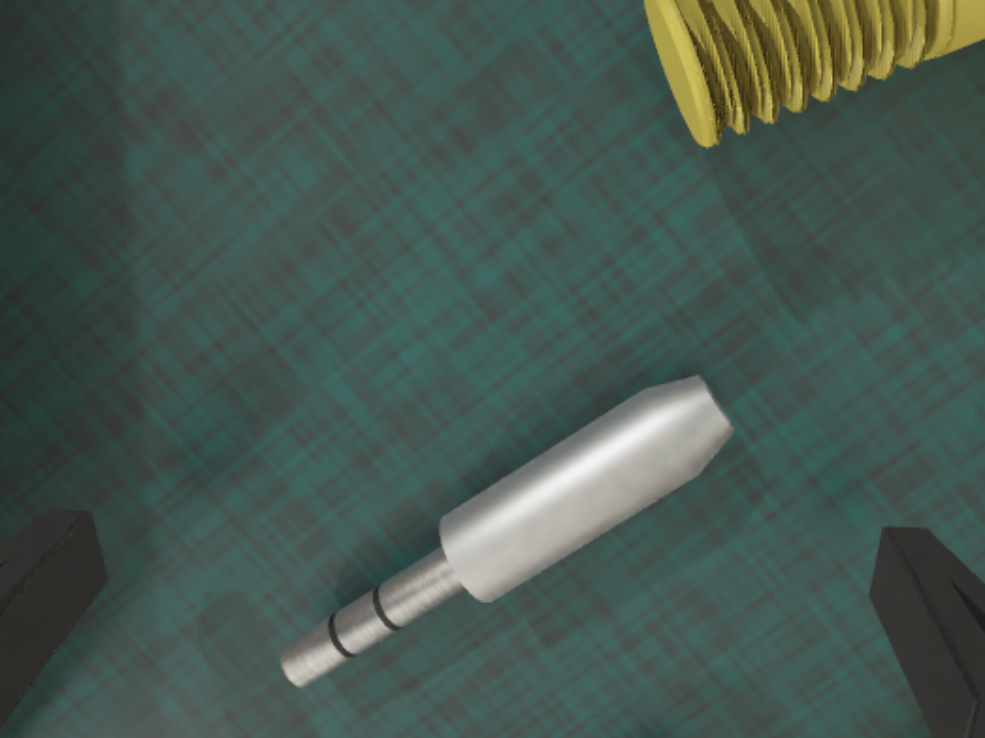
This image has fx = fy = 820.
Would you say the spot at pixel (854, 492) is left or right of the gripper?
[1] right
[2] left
[1] right
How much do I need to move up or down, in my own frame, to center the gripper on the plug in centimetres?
Up 0.4cm.
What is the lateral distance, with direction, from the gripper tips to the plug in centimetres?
Right 0.6cm.
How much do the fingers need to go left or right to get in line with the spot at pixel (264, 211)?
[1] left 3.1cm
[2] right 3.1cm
[1] left 3.1cm
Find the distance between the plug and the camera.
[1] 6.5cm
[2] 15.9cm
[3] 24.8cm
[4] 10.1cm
[4] 10.1cm
